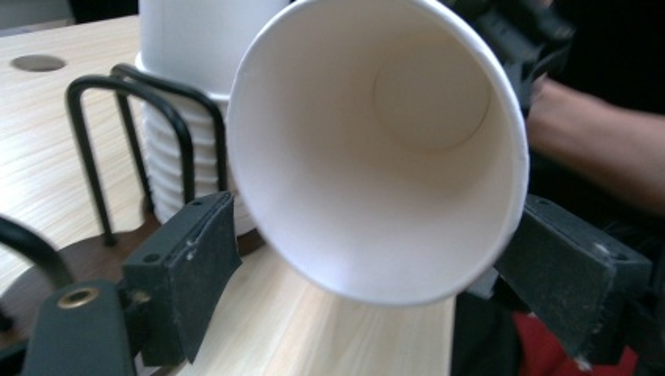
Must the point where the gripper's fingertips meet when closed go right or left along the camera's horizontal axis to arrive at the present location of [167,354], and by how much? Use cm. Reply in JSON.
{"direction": "left", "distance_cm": 4.3}

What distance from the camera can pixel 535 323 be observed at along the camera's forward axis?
0.333 m

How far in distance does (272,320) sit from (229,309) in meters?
0.028

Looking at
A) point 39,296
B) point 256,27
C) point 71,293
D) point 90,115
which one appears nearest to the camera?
point 71,293

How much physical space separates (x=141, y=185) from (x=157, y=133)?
0.195 ft

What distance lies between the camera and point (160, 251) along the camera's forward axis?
0.068 meters

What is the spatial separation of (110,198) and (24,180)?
0.065m

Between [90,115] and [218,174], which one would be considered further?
[90,115]

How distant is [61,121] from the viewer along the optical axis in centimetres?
32.8

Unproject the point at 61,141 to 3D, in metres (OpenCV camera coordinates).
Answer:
(-0.246, -0.042, 0.306)

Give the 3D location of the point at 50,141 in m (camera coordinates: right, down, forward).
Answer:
(-0.253, -0.042, 0.303)

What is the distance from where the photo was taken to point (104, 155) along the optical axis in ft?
0.997

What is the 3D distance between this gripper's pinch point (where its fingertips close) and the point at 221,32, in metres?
0.114

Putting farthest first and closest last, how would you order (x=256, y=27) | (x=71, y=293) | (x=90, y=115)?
1. (x=90, y=115)
2. (x=256, y=27)
3. (x=71, y=293)

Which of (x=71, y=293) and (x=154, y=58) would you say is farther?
(x=154, y=58)

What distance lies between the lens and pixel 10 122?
12.23 inches

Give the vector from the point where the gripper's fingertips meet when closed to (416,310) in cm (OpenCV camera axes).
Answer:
(5.3, 8.4, 14.0)

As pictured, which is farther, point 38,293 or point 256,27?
point 38,293

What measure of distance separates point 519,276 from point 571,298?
0.015 metres

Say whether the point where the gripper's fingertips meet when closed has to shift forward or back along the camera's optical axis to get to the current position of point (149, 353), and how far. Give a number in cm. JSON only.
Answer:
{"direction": "back", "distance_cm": 4.5}

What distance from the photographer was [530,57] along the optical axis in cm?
15.7

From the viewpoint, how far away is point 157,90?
6.76 inches

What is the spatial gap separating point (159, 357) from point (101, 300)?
18 mm

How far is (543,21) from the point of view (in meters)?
0.165

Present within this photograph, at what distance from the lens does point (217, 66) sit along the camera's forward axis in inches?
6.67

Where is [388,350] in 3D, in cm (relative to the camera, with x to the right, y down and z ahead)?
(3.7, 10.8, 22.5)

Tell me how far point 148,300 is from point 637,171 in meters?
0.352
